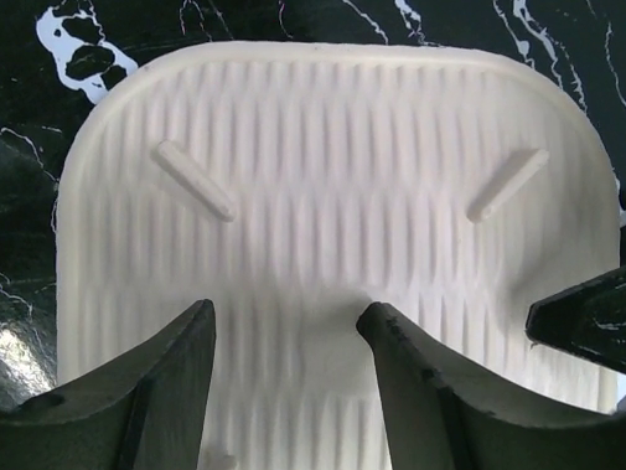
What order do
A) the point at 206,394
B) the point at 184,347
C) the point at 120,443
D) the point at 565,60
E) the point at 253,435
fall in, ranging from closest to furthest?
the point at 120,443 < the point at 184,347 < the point at 206,394 < the point at 253,435 < the point at 565,60

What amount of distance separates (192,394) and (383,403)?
0.171ft

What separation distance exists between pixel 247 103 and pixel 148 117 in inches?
1.30

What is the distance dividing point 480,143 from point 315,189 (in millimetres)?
60

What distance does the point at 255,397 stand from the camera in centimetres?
15.5

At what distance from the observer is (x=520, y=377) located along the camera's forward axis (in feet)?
0.532

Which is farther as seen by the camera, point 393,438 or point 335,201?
point 335,201

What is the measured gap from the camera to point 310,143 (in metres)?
0.162

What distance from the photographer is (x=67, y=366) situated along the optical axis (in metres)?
0.154

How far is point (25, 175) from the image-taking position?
0.166m

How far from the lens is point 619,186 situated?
0.258 m

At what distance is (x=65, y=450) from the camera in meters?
0.052

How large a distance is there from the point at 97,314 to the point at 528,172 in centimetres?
15.3

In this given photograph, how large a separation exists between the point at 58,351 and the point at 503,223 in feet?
0.511

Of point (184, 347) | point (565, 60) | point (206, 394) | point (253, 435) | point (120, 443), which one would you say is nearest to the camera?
point (120, 443)

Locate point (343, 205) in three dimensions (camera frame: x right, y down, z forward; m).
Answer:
(0.010, -0.010, 0.161)

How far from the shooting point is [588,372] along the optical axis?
166 mm

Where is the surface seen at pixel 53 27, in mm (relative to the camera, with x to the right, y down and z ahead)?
(-91, -73, 170)

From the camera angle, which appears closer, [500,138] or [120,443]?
[120,443]

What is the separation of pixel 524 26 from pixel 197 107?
0.562 feet

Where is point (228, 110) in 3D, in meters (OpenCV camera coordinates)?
(-0.028, -0.041, 0.162)

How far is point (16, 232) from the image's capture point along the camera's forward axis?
0.538ft

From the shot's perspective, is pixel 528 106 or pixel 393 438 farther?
pixel 528 106
